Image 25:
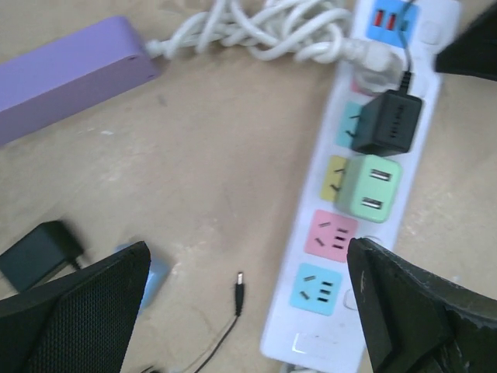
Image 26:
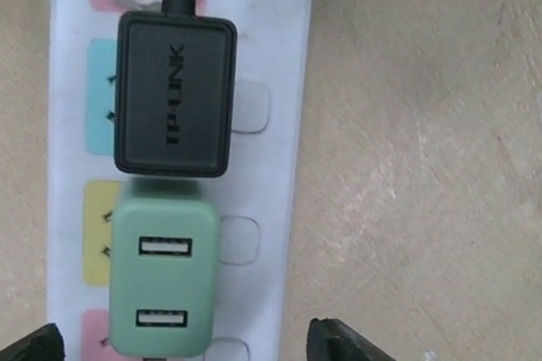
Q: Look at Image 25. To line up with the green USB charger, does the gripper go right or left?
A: right
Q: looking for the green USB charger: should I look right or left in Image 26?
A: left
